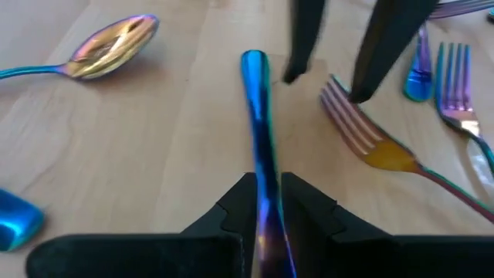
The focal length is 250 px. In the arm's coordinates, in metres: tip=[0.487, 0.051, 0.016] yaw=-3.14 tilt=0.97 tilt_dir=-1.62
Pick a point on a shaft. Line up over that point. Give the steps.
Shaft: at (263, 167)
Spot straight below the gripper: (269, 192)
Error right in the picture ≈ -0.002 m
Error up in the picture ≈ 0.014 m
Picture right, in the arm's axes = (cos(yaw), sin(yaw)) = (cos(-3.14), sin(-3.14)) = (-1.000, -0.002)
Picture up, in the arm's axes = (-sin(yaw), cos(yaw)) = (0.002, -1.000)
Move = error right × picture right + error up × picture up = -0.002 × (-1.000, -0.002) + 0.014 × (0.002, -1.000) = (0.002, -0.014) m
Goal = tip + move = (0.487, 0.051) + (0.002, -0.014) = (0.489, 0.037) m
Distance to move = √(0.002² + (-0.014)²) = 0.014 m
Lined up before the move (within 0.02 m)? 0.014 < 0.02, so yes
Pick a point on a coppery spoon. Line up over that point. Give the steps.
Coppery spoon: at (116, 42)
Spot straight below the gripper: (269, 192)
Error right in the picture ≈ -0.091 m
Error up in the picture ≈ 0.087 m
Picture right, in the arm's axes = (cos(yaw), sin(yaw)) = (cos(-3.14), sin(-3.14)) = (-1.000, -0.002)
Picture up, in the arm's axes = (-sin(yaw), cos(yaw)) = (0.002, -1.000)
Move = error right × picture right + error up × picture up = -0.091 × (-1.000, -0.002) + 0.087 × (0.002, -1.000) = (0.091, -0.087) m
Goal = tip + move = (0.487, 0.051) + (0.091, -0.087) = (0.578, -0.036) m
Distance to move = √(0.091² + (-0.087)²) = 0.126 m
Lined up before the move (within 0.02 m)? 0.126 ≥ 0.02, so no
